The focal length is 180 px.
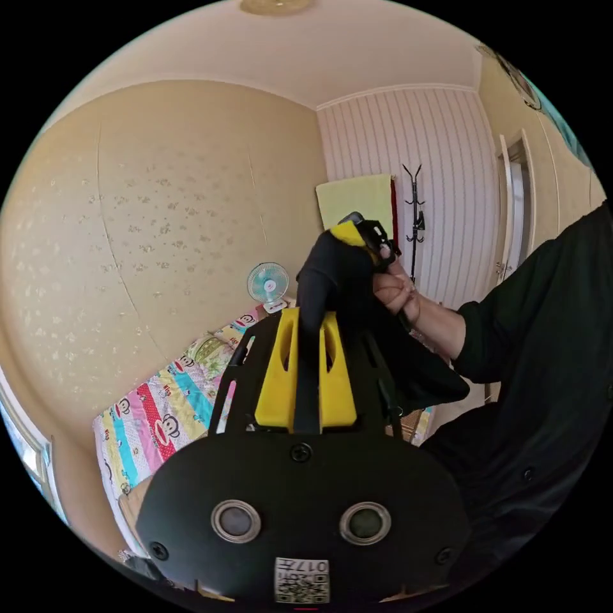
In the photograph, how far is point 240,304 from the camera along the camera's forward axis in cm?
185.0

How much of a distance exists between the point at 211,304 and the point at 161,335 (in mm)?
572

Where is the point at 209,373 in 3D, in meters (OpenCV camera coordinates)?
(-0.785, 0.470, 1.231)

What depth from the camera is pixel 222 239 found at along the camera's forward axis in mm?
1533

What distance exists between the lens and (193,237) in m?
1.330

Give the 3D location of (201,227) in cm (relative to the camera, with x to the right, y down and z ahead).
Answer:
(-98.8, -79.2, 135.4)

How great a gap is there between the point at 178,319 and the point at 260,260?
104.2 centimetres

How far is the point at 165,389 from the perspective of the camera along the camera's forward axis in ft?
3.576

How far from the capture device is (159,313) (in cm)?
124.5

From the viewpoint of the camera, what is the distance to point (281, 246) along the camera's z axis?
6.622 ft

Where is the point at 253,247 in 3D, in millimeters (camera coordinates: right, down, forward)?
(-597, -703, 1781)

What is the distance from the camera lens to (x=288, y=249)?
6.919 feet

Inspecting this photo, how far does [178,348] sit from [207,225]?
118.6cm

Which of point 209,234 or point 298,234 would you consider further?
point 298,234

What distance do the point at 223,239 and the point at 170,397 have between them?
1.469m

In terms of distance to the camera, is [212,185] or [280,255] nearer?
[212,185]

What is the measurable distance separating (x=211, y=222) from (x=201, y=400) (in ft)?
4.958

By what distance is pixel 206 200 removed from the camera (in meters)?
1.291

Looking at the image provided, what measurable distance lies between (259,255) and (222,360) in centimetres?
116.6

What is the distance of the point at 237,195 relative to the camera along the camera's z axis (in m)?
1.469

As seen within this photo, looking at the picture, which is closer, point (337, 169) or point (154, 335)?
point (154, 335)
